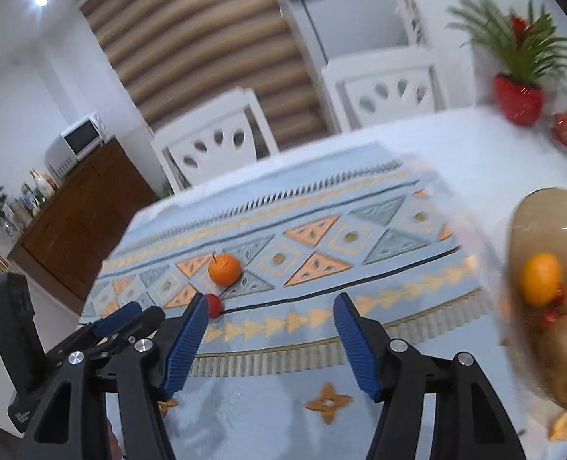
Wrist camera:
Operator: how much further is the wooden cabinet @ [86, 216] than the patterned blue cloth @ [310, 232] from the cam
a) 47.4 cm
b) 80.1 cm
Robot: b)
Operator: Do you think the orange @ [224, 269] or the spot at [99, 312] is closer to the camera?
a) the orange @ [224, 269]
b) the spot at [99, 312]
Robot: a)
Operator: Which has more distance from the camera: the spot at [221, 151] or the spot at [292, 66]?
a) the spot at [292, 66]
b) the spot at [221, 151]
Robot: a)
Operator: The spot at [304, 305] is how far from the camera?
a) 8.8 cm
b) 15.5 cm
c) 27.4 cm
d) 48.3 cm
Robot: c)
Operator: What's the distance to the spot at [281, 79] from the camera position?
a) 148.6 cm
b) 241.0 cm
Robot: a)
